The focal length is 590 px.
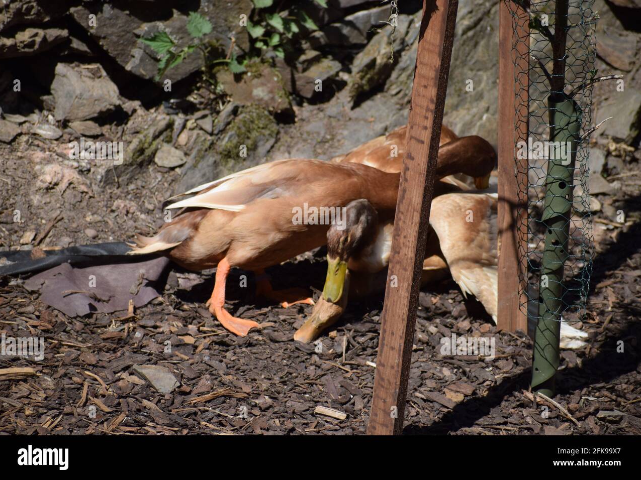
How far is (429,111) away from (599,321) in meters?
2.60

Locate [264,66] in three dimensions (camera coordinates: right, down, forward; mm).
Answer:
(-596, -1839, 6206)

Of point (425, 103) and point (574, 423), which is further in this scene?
point (574, 423)

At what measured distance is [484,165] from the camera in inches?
192

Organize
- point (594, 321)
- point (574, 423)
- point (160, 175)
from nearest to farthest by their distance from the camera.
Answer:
point (574, 423), point (594, 321), point (160, 175)

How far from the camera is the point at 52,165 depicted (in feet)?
17.8

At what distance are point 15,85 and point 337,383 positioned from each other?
4.33m

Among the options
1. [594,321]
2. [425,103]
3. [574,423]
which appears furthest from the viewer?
[594,321]

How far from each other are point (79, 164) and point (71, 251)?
3.83 ft

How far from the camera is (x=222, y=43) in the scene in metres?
6.12

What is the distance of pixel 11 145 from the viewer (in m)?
5.41

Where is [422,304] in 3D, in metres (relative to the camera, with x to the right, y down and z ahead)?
(0.80, 0.51, 4.60)

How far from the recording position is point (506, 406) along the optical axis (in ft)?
11.4

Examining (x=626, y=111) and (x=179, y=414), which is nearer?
(x=179, y=414)

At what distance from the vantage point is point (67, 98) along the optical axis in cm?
571

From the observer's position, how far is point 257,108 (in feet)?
19.9

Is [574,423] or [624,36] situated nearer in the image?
[574,423]

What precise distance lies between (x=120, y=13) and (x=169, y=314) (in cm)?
322

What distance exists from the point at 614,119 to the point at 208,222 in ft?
15.0

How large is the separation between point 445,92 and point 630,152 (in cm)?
458

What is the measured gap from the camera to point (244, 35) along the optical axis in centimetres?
616

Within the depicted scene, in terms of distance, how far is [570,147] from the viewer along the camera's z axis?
10.1 ft

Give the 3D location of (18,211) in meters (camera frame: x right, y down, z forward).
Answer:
(-2.64, -0.25, 5.13)
